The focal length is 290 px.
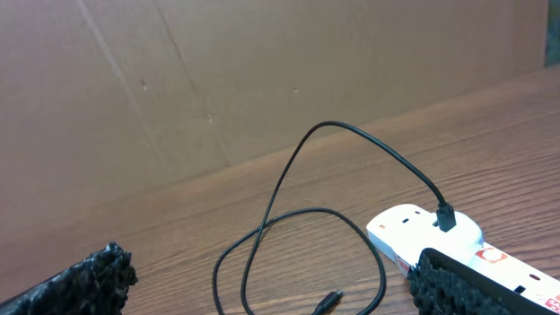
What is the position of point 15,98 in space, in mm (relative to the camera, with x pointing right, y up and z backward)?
(-562, 126, -605)

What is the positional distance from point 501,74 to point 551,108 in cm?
15.7

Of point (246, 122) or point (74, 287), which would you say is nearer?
point (74, 287)

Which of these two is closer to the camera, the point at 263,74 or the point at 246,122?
the point at 263,74

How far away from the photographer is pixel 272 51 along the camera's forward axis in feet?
1.833

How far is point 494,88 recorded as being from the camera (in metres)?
0.562

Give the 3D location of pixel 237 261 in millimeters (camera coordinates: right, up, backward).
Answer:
(-55, -135, -378)

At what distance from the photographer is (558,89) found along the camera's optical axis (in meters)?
0.484

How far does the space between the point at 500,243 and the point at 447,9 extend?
1.438ft

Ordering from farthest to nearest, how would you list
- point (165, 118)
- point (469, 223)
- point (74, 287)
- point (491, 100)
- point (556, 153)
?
1. point (165, 118)
2. point (491, 100)
3. point (556, 153)
4. point (469, 223)
5. point (74, 287)

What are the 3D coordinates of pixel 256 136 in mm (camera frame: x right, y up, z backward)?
(-52, 45, -632)

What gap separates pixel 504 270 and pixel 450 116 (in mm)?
364

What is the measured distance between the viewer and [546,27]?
1.761 ft

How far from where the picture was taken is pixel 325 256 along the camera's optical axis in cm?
33.7

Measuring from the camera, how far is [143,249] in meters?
0.476

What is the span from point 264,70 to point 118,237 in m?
0.425

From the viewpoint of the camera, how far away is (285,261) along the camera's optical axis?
350 mm

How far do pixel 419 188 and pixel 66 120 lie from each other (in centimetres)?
70.2

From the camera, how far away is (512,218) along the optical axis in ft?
0.979

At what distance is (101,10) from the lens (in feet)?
1.750

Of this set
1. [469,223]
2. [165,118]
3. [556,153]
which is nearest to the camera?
[469,223]

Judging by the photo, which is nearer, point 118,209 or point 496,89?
point 496,89

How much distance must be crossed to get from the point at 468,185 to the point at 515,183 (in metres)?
0.047
